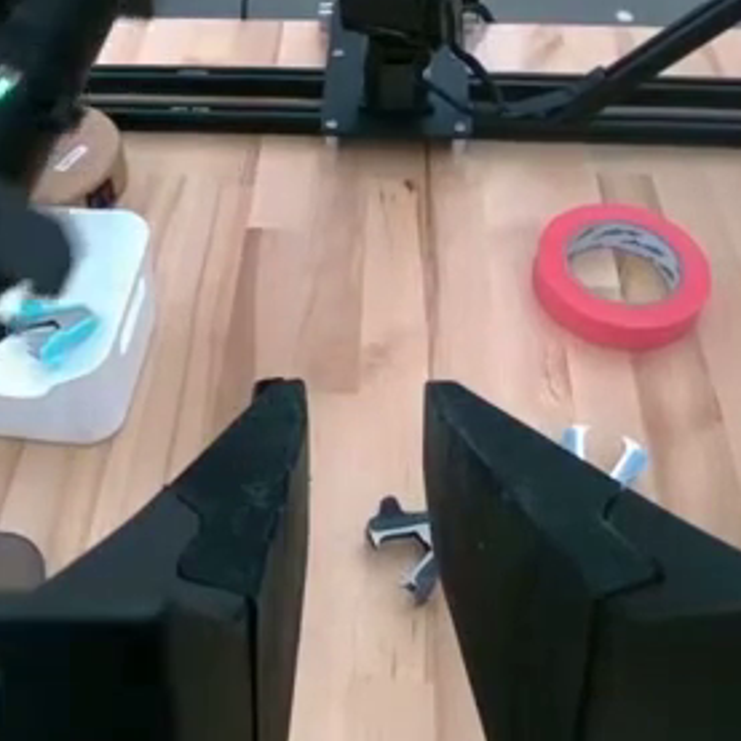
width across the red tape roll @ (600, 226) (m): 0.12
